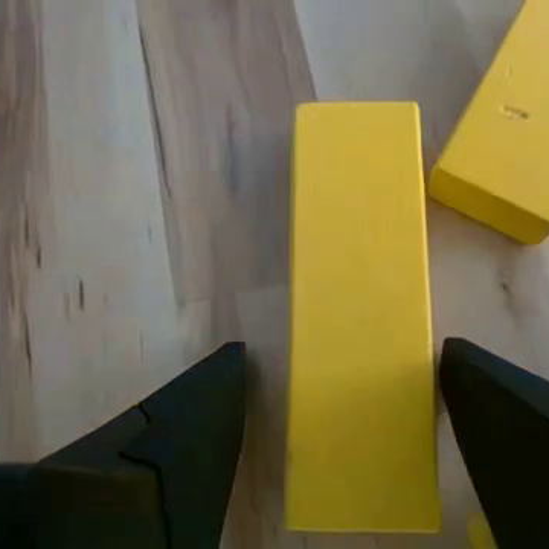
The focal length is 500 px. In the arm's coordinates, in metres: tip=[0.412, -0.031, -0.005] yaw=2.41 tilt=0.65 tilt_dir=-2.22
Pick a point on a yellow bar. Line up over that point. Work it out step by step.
Yellow bar: pixel (360, 305)
Where the gripper would land: (352, 359)
Gap right in the picture ≈ 0.001 m
Gap up in the picture ≈ 0.009 m
Picture right, in the arm's axes = (cos(yaw), sin(yaw)) = (cos(2.41), sin(2.41)) = (-0.744, 0.668)
Picture up, in the arm's axes = (-sin(yaw), cos(yaw)) = (-0.668, -0.744)
Move = gap right × picture right + gap up × picture up = 0.001 × (-0.744, 0.668) + 0.009 × (-0.668, -0.744) = (-0.007, -0.006) m
Target = tip + move = (0.412, -0.031) + (-0.007, -0.006) = (0.405, -0.037) m
Distance to move = √((-0.007)² + (-0.006)²) = 0.009 m
Lined up to begin with (within 0.02 m)? 0.009 < 0.02, so yes
